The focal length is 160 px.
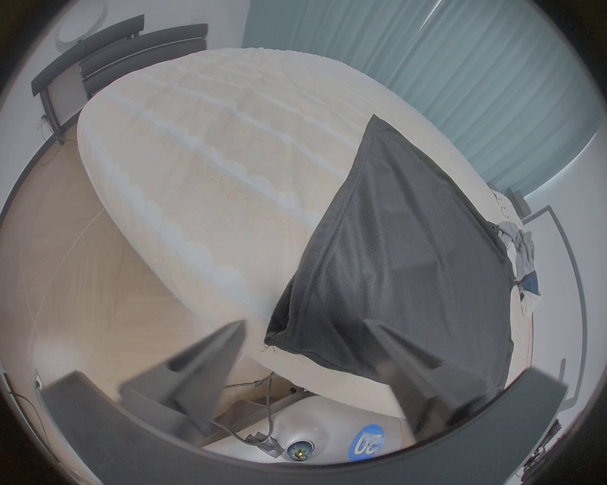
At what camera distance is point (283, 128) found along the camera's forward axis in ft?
0.585

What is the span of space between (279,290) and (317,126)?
0.224 metres

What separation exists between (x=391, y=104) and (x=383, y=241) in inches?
27.86

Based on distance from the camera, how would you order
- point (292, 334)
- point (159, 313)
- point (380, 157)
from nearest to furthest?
point (292, 334) < point (380, 157) < point (159, 313)

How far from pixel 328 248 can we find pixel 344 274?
0.024 meters

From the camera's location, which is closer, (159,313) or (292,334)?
(292,334)

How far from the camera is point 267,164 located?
14.8cm

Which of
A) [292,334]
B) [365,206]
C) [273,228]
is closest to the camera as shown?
[292,334]

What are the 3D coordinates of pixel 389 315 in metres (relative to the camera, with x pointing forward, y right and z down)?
(0.119, 0.071, 0.059)

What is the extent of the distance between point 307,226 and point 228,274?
0.071m

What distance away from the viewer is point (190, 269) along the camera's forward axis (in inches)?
3.97

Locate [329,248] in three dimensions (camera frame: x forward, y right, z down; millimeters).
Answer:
(126, 21, 4)

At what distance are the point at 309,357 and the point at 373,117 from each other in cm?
42.5

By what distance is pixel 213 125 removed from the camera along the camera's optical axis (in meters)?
0.145

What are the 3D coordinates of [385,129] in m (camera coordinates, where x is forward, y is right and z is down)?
(0.269, 0.168, -0.231)

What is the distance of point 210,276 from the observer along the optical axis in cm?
10.2

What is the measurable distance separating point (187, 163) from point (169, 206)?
4.6 cm

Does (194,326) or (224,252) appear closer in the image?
(224,252)

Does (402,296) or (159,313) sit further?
(159,313)

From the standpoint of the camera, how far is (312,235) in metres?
0.129

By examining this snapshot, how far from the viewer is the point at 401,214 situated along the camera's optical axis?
17.6 cm

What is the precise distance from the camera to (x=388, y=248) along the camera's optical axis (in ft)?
0.478

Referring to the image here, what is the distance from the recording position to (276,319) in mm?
99
